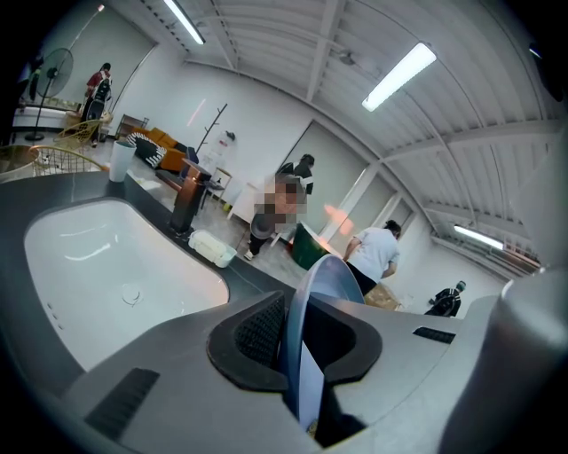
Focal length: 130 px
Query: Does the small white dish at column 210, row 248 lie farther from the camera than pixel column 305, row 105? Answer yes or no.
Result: No.
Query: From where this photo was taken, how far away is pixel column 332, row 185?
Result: Close to 274.5 cm.
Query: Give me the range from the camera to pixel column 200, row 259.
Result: 28.6 cm, roughly.
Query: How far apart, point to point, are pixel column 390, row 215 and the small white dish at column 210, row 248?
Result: roughly 385.5 cm
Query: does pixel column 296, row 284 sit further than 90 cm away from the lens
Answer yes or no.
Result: Yes.
